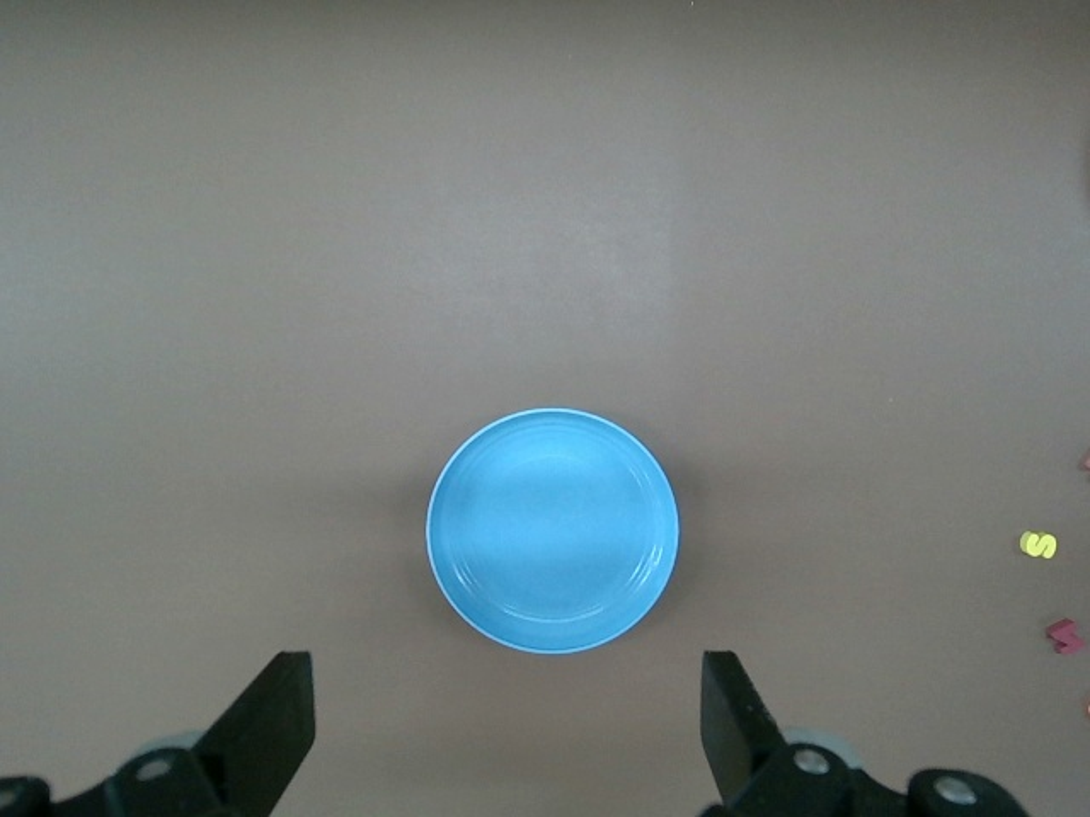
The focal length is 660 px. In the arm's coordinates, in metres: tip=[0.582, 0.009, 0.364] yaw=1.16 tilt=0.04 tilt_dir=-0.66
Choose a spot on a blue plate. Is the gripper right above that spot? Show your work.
Blue plate: pixel (552, 530)
Spot straight below the gripper: (542, 437)
Offset right in the picture ≈ 0.007 m
Offset up in the picture ≈ -0.076 m
Picture right, in the arm's axes = (cos(yaw), sin(yaw)) = (cos(1.16), sin(1.16)) = (0.399, 0.917)
Picture up, in the arm's axes = (-sin(yaw), cos(yaw)) = (-0.917, 0.399)
Move = offset right × picture right + offset up × picture up = 0.007 × (0.399, 0.917) + (-0.076) × (-0.917, 0.399) = (0.072, -0.024) m
Target = tip + move = (0.582, 0.009) + (0.072, -0.024) = (0.654, -0.015) m
Distance to move = √(0.072² + (-0.024)²) = 0.076 m
Lined up (within 0.02 m)? 0.076 ≥ 0.02, so no
